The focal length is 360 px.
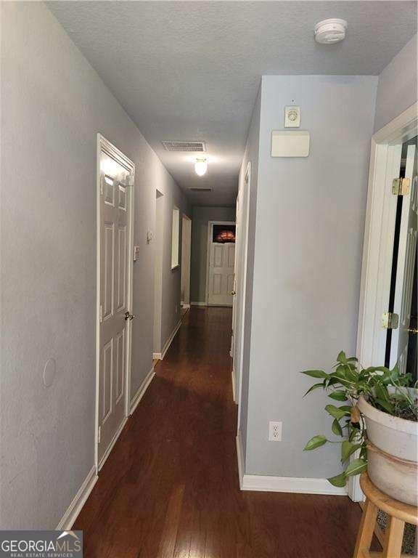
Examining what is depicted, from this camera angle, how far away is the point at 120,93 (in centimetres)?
232

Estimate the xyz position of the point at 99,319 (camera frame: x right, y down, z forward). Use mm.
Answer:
(-689, 254, 2240)

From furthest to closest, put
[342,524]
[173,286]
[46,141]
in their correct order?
[173,286]
[342,524]
[46,141]

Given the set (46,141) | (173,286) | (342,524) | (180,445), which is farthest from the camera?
(173,286)

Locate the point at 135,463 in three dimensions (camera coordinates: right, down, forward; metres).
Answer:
(-0.50, 1.24, 2.39)

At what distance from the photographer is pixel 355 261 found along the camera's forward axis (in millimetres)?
2055

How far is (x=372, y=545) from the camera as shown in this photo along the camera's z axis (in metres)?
1.81

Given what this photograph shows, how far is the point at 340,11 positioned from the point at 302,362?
1716 mm

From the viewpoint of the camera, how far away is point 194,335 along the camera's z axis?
590cm

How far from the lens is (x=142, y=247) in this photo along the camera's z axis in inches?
131

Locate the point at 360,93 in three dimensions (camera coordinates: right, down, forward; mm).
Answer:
(849, -1041, 1993)

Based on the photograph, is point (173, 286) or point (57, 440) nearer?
point (57, 440)

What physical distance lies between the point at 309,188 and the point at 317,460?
1.62m

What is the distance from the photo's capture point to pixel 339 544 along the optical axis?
176 centimetres

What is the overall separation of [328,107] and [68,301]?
177 cm

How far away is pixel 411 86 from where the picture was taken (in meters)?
1.62

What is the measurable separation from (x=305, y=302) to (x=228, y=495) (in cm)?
123

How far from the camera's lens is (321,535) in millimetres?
1824

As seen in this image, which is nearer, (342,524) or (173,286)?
(342,524)

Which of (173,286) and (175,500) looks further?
(173,286)

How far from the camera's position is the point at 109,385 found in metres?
2.53

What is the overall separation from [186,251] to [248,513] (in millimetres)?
6528

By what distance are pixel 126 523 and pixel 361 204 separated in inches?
84.6
